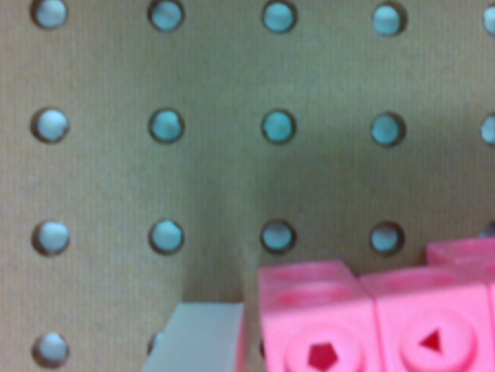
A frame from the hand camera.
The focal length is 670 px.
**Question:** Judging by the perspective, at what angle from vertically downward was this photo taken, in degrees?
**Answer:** 5

